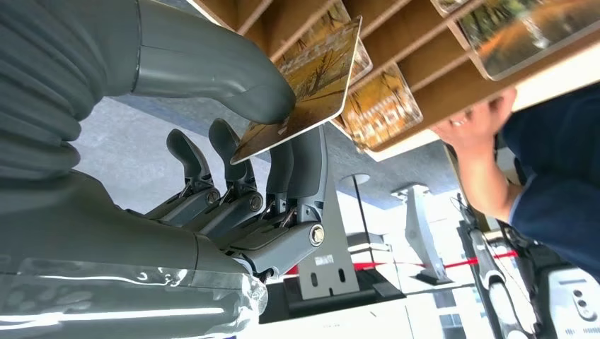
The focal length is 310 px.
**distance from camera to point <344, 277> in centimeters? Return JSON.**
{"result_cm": 100.4}

